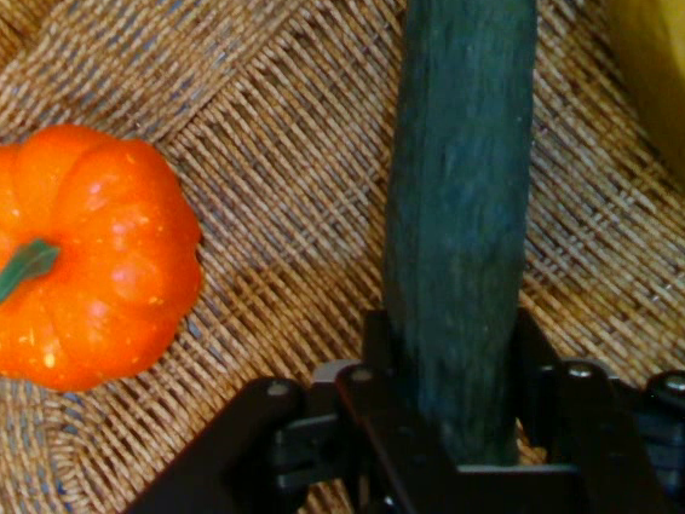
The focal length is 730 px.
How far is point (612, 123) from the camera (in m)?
0.225
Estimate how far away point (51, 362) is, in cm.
21.3
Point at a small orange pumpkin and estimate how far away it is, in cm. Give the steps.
Pixel: (68, 254)
Edges: (28, 141), (117, 378)
Size in pixels = √((117 - 28)² + (378 - 141)²) = 253 px
True size ≈ 7.6 cm
Distance from the camera = focal length × true size / size in pixels = 730 × 7.6 / 253 = 21.9 cm
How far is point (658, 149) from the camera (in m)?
0.215
